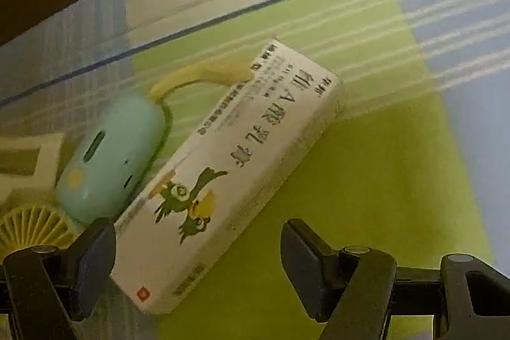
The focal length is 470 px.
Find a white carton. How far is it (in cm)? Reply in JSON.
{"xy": [231, 177], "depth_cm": 18.9}
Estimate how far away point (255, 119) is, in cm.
19.5
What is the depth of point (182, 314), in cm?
19.9
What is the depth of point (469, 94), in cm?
18.9
